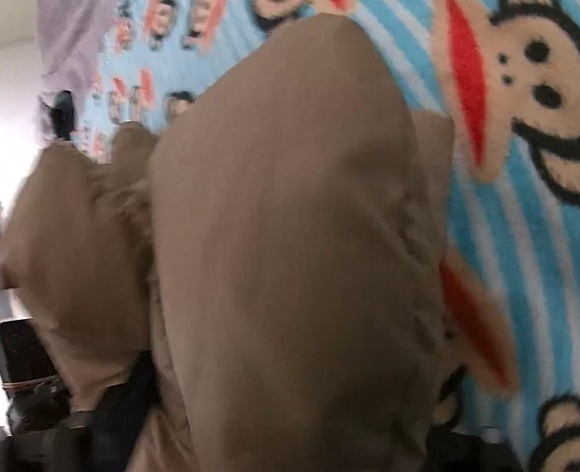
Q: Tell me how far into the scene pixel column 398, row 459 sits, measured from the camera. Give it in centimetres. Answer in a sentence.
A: I'd estimate 6.4 cm.
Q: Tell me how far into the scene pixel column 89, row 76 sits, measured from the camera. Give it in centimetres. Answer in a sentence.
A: I'd estimate 47.9 cm.
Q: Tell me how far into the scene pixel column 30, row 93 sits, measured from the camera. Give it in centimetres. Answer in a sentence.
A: I'd estimate 162.2 cm.
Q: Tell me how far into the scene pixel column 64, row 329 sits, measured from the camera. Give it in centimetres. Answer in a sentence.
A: I'd estimate 10.3 cm.
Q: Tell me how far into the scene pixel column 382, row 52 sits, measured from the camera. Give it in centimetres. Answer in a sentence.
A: I'd estimate 10.7 cm.
